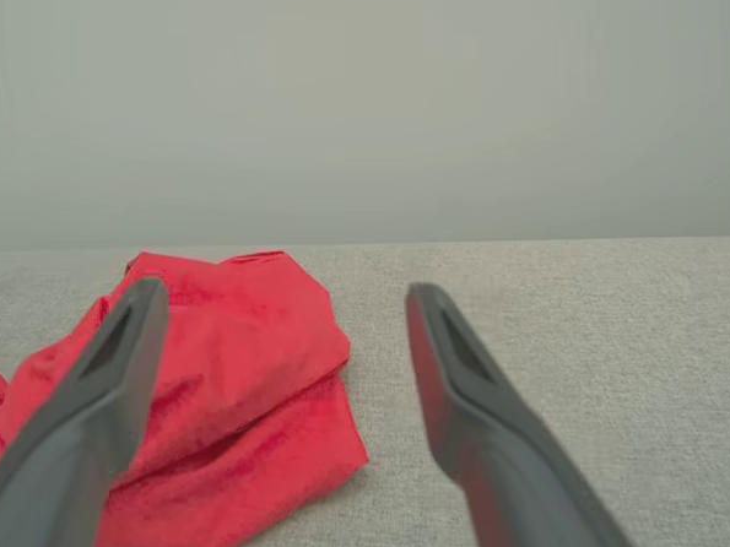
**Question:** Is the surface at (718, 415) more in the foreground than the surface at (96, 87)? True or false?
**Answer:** True.

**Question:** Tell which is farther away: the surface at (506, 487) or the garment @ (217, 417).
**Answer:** The garment @ (217, 417).

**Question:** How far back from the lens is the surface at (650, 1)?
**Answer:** 54.8 centimetres.

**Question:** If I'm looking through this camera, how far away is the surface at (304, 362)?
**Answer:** 27.9 centimetres.

